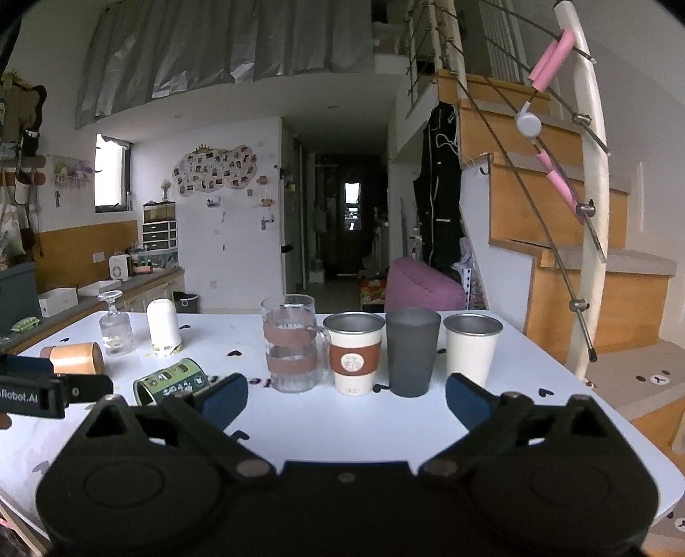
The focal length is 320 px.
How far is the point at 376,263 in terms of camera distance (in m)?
4.021

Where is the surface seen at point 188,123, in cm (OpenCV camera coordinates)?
(-154.0, -165.3, 242.8)

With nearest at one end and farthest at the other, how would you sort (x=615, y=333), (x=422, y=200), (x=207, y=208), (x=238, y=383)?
(x=238, y=383) → (x=615, y=333) → (x=422, y=200) → (x=207, y=208)

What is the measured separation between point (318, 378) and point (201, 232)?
2.914 metres

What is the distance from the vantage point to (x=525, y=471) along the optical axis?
48 mm

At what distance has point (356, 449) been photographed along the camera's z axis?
0.322 metres

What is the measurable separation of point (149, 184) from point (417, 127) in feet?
9.170

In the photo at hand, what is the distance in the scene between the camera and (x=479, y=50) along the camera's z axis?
152.4 cm

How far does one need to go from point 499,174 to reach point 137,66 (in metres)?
2.679

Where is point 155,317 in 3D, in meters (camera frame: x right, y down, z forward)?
(-0.364, 0.037, 0.518)

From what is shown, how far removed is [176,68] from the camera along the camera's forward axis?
5.215ft

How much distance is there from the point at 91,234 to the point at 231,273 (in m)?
1.474

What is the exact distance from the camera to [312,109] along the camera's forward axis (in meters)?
2.506

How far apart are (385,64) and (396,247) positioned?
5.521 ft

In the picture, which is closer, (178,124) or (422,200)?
(422,200)

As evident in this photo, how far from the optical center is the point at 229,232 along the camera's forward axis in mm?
2900

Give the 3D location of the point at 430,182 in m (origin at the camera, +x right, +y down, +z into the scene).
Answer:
(0.333, -0.477, 1.237)

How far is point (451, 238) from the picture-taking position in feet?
3.609

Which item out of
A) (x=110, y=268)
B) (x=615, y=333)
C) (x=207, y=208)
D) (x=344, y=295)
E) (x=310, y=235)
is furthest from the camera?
(x=310, y=235)

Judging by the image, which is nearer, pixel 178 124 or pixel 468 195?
pixel 468 195

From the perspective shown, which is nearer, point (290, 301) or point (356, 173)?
point (290, 301)

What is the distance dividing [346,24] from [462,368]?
7.558 ft

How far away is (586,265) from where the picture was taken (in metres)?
0.449
